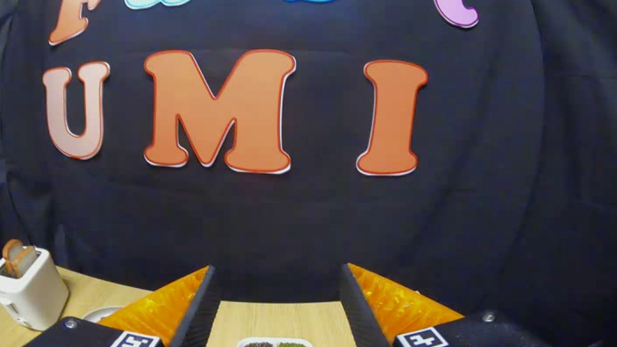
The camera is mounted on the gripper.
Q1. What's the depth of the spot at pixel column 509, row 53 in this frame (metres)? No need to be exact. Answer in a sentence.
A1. From where the picture was taken, the spot at pixel column 509, row 53 is about 0.61 m away.

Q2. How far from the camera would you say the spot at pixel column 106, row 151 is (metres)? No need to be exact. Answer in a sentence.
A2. From the viewpoint of this photo, the spot at pixel column 106, row 151 is 0.63 m away.

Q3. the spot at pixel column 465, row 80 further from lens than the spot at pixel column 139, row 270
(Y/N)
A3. N

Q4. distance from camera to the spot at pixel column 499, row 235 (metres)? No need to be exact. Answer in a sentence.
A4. The spot at pixel column 499, row 235 lies at roughly 0.78 m from the camera.

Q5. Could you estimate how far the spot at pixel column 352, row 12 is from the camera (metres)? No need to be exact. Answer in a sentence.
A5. From where the picture was taken, the spot at pixel column 352, row 12 is about 0.57 m away.

